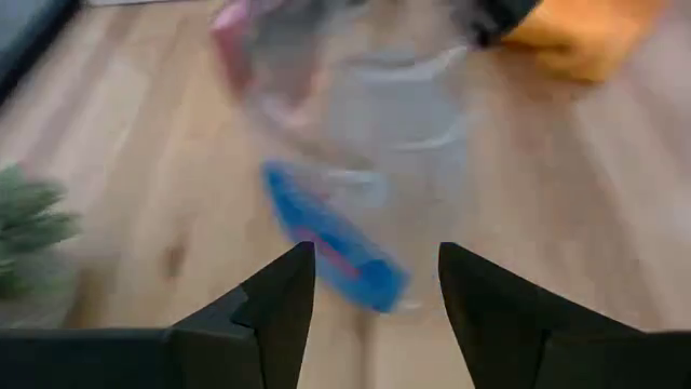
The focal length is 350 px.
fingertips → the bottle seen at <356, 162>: 180mm
